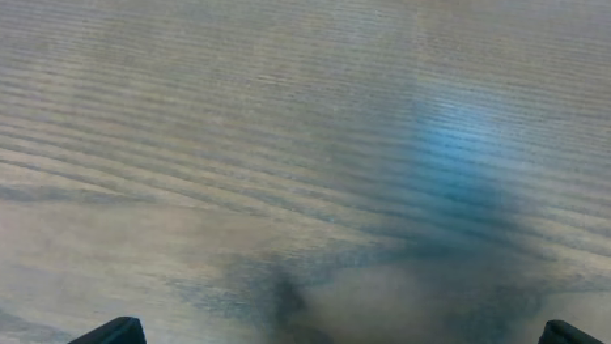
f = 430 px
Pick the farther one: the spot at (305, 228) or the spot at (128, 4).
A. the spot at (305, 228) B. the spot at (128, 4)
B.
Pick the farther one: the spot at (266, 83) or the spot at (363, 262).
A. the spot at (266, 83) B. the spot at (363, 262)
A.
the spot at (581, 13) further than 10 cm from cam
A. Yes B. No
A.
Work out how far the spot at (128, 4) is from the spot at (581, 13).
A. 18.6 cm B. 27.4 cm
B.
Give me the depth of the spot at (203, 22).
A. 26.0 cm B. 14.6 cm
A.
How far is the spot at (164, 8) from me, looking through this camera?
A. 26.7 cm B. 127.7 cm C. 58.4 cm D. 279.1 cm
A.
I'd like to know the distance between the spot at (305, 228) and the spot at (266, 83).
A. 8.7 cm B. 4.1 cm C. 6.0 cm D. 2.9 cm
A.
